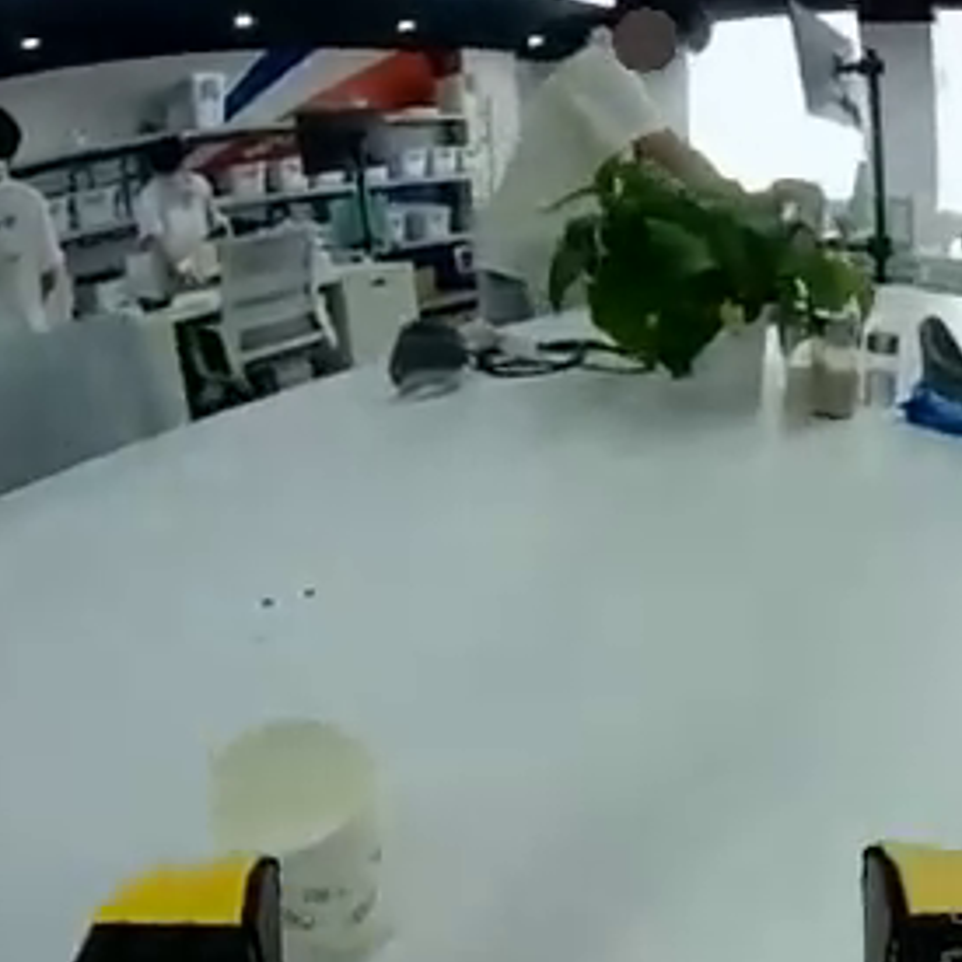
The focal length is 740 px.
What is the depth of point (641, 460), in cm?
74.4
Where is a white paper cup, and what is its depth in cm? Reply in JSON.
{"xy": [295, 778], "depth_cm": 25.0}
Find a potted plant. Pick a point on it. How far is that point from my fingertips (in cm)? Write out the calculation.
Where the fingertips would meet: pixel (551, 800), depth ≈ 12.4 cm
Potted plant: pixel (683, 267), depth ≈ 74.2 cm
Ahead = object depth - fingertip depth = 74.2 - 12.4 = 61.8 cm
Right of the fingertips ≈ 12.6 cm
Down from the fingertips ≈ -30.9 cm
Total distance = √(ahead² + right² + down²) = √(61.8² + 12.6² + (-30.9)²) = 70.2 cm
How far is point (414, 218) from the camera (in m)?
5.428
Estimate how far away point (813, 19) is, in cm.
174.6
